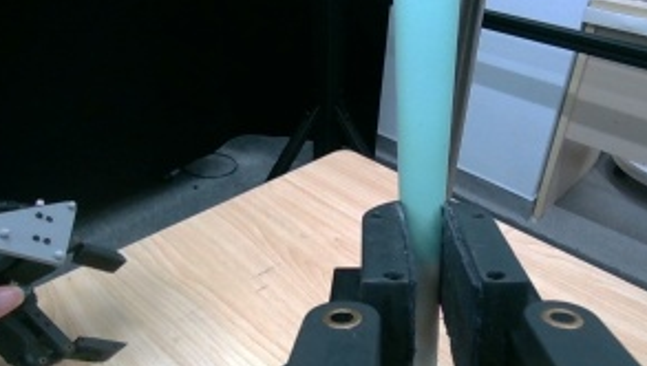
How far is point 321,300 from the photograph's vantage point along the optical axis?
507 mm

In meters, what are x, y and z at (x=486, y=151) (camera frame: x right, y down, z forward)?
(0.596, -0.117, 1.698)

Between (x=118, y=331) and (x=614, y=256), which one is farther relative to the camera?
(x=614, y=256)

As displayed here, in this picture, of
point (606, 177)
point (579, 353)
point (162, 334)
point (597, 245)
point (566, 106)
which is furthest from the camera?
point (606, 177)

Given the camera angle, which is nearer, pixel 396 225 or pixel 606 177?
pixel 396 225

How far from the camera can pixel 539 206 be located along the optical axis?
1.64 meters

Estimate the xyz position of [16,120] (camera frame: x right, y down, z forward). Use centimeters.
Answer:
(-80.2, -16.2, 137.8)

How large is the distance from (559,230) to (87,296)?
1537 mm

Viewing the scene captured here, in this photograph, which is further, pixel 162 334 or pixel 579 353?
pixel 162 334

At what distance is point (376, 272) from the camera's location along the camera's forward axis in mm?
77

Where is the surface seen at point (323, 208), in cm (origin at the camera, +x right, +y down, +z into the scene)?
(0.2, 3.5, 65.6)

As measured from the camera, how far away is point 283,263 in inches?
22.00

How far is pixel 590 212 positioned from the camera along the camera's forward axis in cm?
169.6

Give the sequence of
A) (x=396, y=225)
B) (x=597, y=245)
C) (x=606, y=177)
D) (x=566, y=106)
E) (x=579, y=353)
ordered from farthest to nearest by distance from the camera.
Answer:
(x=606, y=177) > (x=597, y=245) > (x=566, y=106) > (x=396, y=225) > (x=579, y=353)

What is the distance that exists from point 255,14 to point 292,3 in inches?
7.32

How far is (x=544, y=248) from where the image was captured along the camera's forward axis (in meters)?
0.57

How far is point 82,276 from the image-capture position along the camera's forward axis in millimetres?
551

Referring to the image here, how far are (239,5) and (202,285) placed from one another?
1.42 metres

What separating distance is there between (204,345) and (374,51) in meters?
1.28

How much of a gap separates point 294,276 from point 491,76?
127.9 cm

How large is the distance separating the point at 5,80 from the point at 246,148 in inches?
36.13

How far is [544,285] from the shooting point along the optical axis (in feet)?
1.70

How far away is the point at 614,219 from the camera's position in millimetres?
1667
